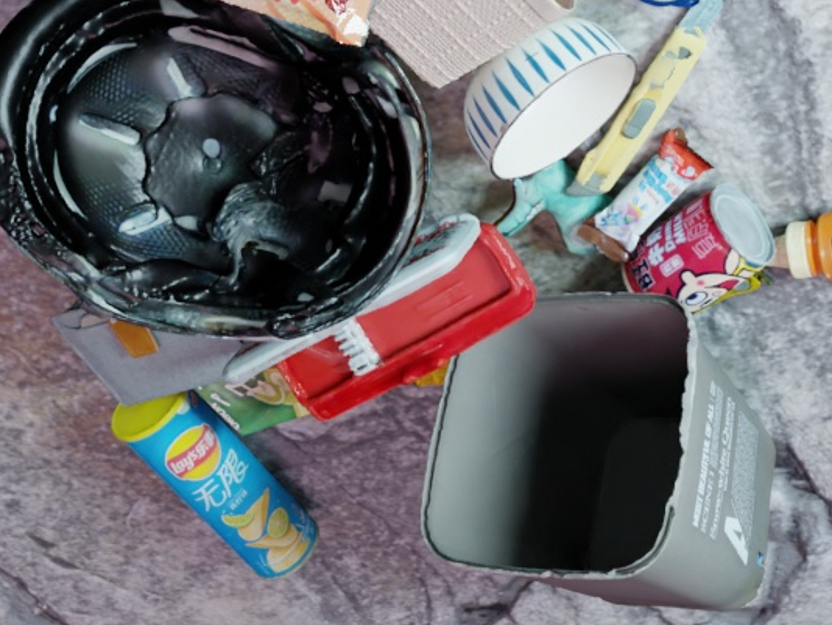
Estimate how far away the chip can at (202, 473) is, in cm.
122.1
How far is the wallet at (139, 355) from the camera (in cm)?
104.5
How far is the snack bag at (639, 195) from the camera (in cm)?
99.6
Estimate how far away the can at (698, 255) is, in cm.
101.5
